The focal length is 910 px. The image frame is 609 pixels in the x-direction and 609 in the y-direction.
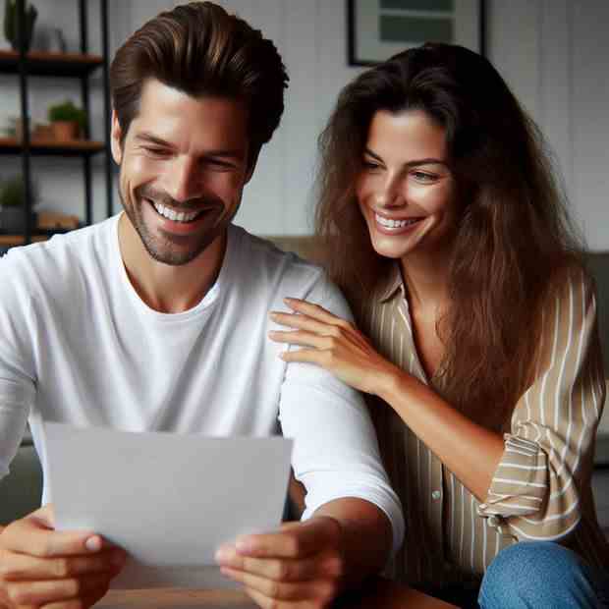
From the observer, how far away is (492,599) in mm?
1138

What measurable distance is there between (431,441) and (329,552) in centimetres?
42

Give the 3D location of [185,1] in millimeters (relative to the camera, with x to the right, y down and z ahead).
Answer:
(-560, -1421, 4266)

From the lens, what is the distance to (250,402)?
139 cm

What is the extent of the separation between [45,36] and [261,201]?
49.1 inches

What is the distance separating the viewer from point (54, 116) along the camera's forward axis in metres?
3.94

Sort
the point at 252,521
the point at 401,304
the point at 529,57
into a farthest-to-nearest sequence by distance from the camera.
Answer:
1. the point at 529,57
2. the point at 401,304
3. the point at 252,521

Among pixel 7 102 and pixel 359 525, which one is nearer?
pixel 359 525

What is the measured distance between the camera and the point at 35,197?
3.95 meters

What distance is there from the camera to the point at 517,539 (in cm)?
139

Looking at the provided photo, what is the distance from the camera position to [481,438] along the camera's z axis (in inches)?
52.4

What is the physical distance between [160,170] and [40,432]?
44 cm

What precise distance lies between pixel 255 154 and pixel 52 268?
0.34 meters

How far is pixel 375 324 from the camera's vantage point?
1551mm

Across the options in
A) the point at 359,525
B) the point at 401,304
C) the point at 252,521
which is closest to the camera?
the point at 252,521

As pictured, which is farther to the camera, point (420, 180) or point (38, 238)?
point (38, 238)

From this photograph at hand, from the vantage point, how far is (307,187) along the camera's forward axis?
4527 millimetres

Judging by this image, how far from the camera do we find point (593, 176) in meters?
5.05

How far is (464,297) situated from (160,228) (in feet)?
1.69

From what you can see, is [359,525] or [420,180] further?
[420,180]

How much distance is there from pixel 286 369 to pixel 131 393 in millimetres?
236

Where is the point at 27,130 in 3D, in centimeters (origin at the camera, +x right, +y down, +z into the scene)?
(-114, -72, 374)

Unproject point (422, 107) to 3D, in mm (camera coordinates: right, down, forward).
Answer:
(185, -308, 1422)
